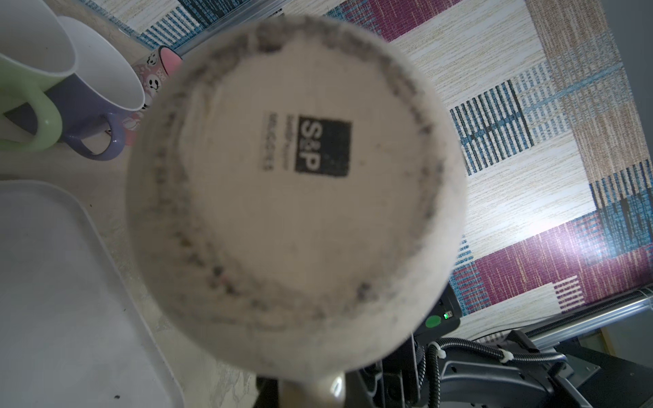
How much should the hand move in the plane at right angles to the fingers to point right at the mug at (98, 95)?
left 0.202 m; up 0.072 m

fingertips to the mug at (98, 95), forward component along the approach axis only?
around 0.168 m

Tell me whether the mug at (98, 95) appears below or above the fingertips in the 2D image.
above

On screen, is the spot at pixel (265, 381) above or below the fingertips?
below

